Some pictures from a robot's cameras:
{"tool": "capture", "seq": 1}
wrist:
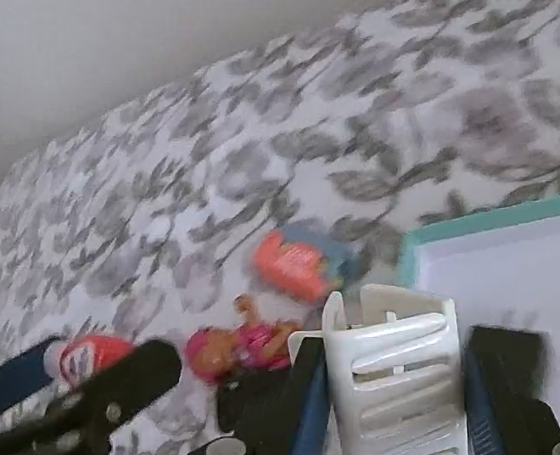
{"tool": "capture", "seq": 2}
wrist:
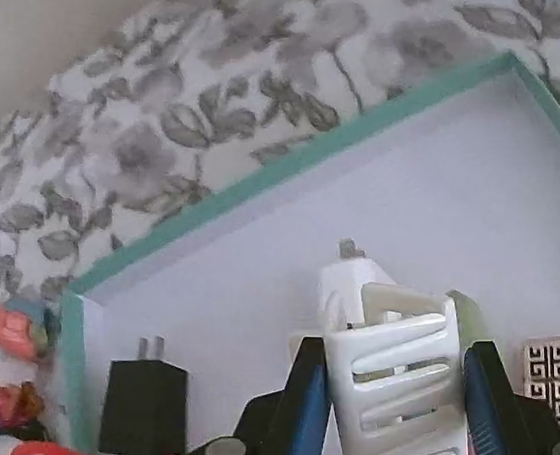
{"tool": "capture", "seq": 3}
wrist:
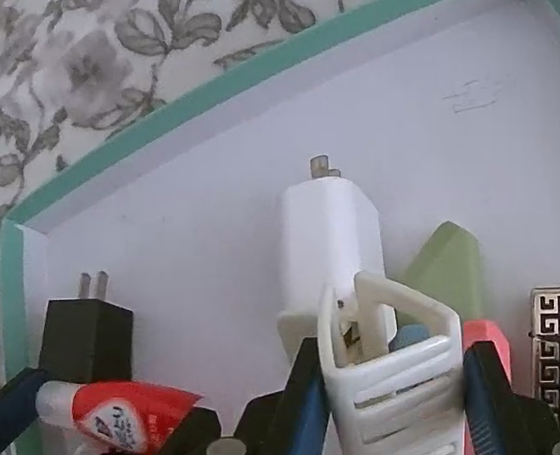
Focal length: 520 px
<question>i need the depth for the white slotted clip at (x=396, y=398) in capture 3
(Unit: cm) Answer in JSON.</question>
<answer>{"estimate_cm": 10.5}</answer>
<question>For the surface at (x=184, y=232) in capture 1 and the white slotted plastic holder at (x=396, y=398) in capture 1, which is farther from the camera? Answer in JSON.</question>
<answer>{"estimate": "surface at (x=184, y=232) in capture 1"}</answer>
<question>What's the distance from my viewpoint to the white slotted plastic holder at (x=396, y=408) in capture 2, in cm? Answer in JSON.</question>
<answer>{"estimate_cm": 10.7}</answer>
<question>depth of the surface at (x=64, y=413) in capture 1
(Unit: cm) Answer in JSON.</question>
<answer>{"estimate_cm": 13.4}</answer>
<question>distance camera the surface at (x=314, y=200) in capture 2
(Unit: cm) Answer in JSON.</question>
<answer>{"estimate_cm": 27.1}</answer>
